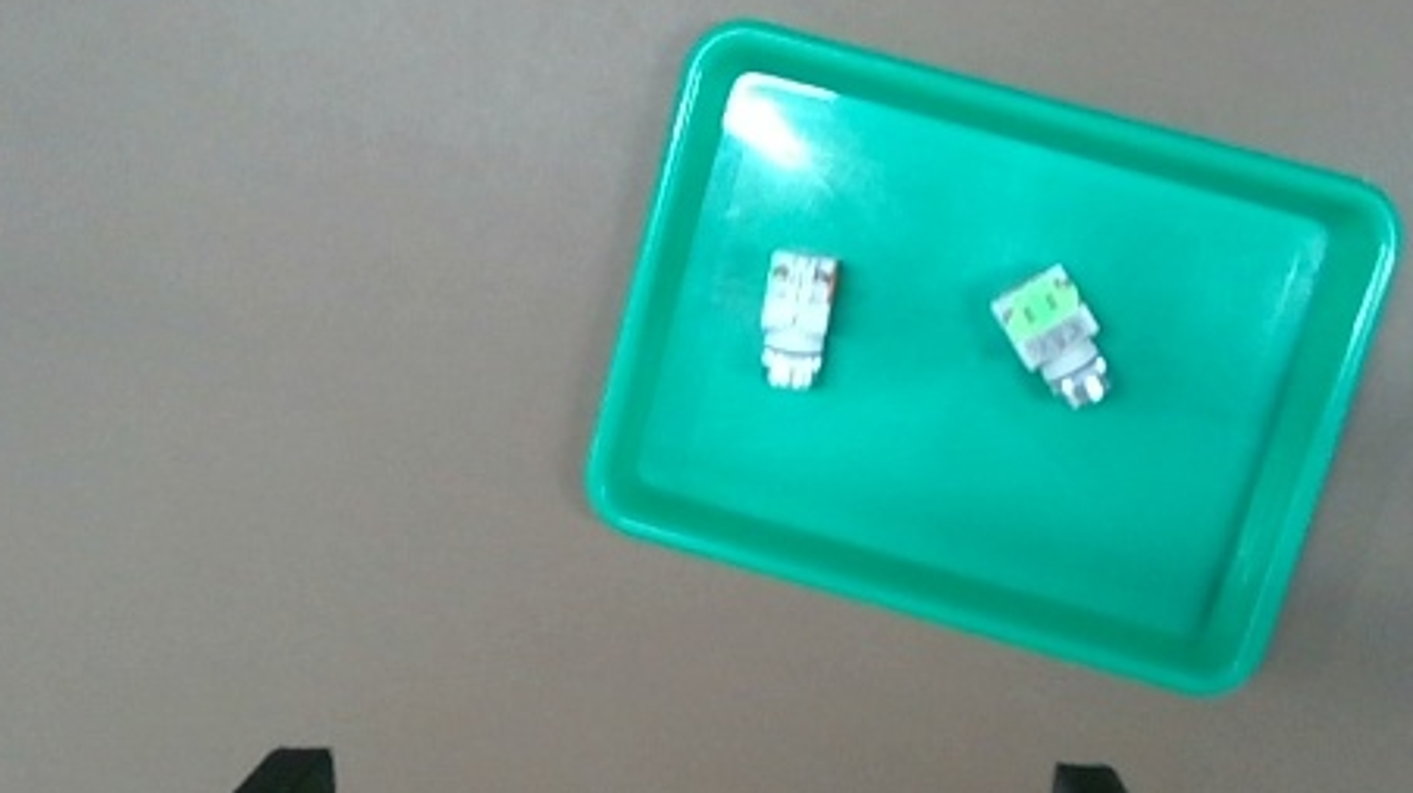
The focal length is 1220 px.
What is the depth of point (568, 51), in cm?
59.3
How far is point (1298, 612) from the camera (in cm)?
59.9
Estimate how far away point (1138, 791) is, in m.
0.618
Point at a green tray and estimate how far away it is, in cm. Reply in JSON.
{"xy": [1120, 534], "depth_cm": 60.2}
